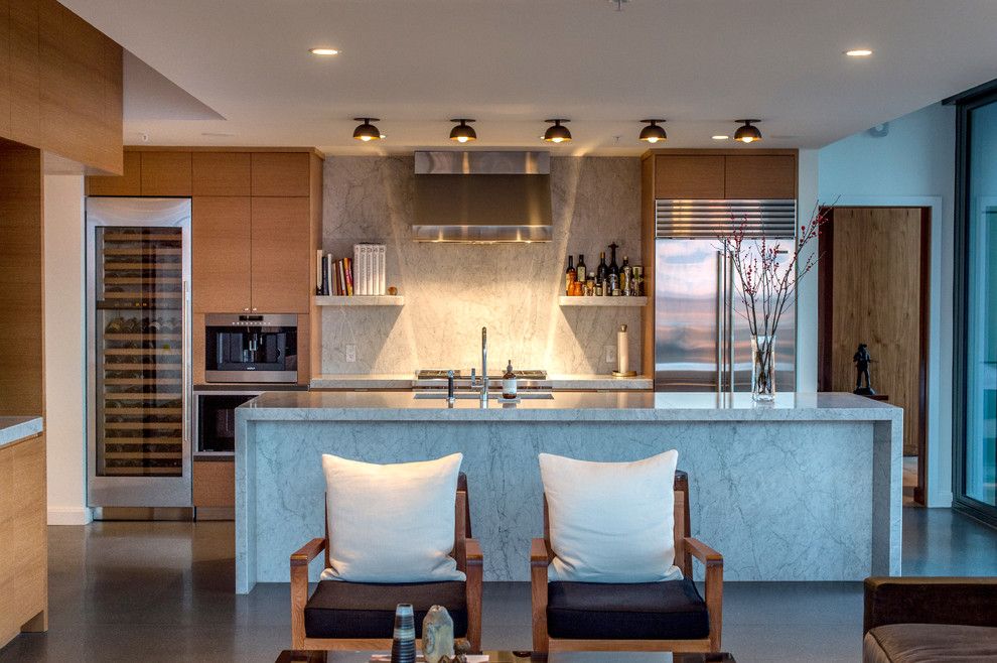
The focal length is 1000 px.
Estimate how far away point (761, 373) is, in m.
5.113
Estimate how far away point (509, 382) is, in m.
5.195
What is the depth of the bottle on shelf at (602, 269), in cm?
754.7
